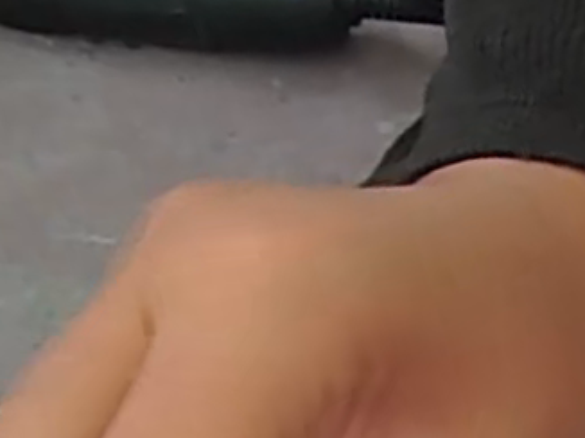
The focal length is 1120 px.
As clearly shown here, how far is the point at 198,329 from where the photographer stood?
0.132m

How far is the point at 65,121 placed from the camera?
282mm

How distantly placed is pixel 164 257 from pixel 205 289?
1.1cm

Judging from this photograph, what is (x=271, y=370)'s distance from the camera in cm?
12.7

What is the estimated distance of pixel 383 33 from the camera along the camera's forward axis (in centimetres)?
29.1

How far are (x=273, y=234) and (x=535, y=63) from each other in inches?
3.23

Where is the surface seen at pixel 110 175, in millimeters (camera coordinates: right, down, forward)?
(-43, -10, 268)

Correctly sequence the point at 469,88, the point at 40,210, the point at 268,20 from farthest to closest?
the point at 268,20
the point at 40,210
the point at 469,88

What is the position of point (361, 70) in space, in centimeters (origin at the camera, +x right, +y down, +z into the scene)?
(1.8, -3.7, 28.9)

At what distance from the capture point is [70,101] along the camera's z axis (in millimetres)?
289

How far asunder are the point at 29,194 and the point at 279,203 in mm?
135

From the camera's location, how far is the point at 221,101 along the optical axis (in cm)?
28.3

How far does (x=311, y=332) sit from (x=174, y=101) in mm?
164

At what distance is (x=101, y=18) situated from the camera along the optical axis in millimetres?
296

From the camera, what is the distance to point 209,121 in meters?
0.278

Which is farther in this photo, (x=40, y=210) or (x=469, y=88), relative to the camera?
(x=40, y=210)

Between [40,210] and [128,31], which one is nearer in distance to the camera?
[40,210]

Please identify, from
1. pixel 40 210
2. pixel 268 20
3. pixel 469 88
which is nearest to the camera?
pixel 469 88

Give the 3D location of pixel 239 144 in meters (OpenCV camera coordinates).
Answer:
(-0.013, -0.018, 0.273)

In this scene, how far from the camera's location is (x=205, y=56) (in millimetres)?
295

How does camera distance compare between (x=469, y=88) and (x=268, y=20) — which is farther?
(x=268, y=20)

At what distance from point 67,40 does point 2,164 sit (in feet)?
0.161
